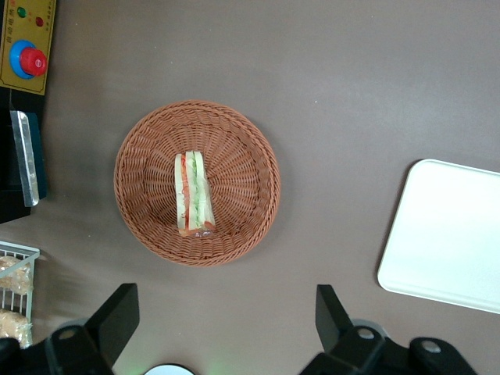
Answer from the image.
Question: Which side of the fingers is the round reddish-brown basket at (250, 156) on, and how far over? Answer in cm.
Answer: Roughly 1.1 centimeters to the right for the round reddish-brown basket at (250, 156).

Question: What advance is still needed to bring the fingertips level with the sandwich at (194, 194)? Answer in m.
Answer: 0.335 meters.

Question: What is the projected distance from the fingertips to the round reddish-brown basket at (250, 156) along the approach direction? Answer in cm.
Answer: 40.0 centimeters from the fingertips.

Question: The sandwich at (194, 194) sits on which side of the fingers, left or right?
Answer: Left, I think.

